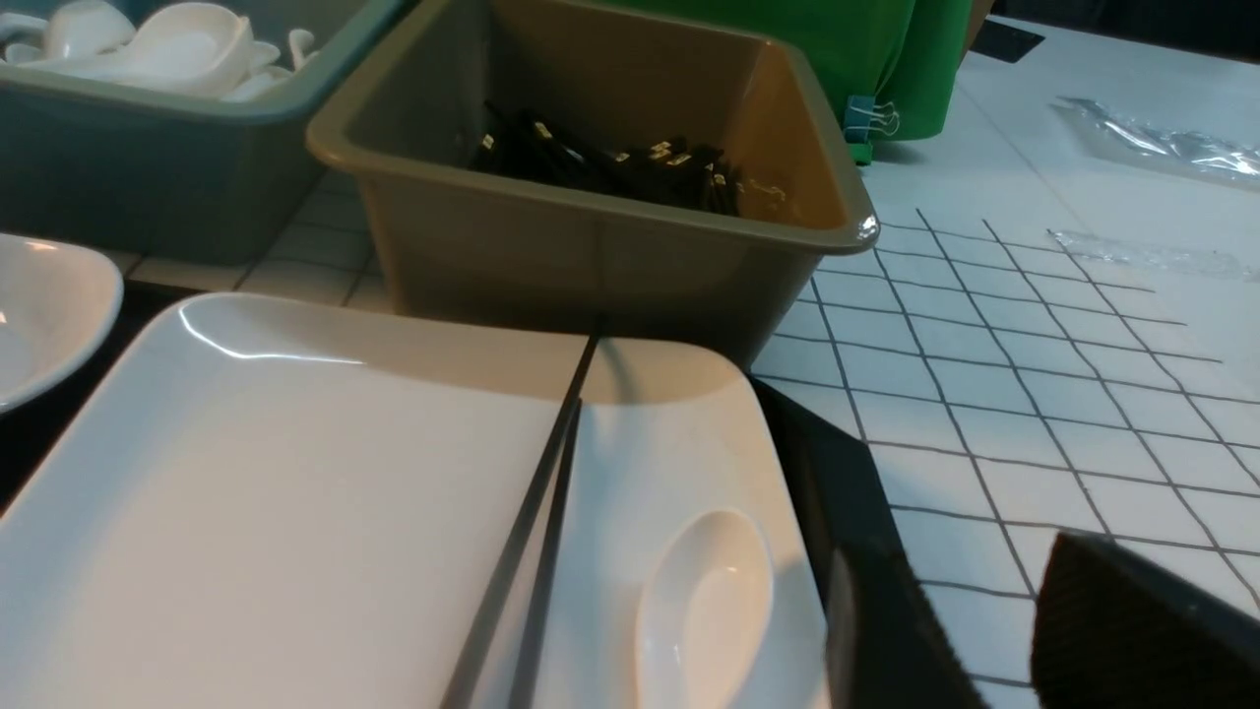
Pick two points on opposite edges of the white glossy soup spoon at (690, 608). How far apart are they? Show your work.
Real span ≈ 4.2 cm
Edge pixels: (639, 608), (771, 608)
Span in the image = 771 − 639 = 132 px
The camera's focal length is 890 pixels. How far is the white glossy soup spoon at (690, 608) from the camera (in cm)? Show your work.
Depth = focal length × real span ÷ span in the image = 890 × 4.2 ÷ 132 = 28.3 cm
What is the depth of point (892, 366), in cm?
45.2
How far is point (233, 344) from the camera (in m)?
0.347
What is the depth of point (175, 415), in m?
0.321
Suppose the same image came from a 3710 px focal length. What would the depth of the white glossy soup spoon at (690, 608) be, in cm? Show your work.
Depth = focal length × real span ÷ span in the image = 3710 × 4.2 ÷ 132 = 118.0 cm
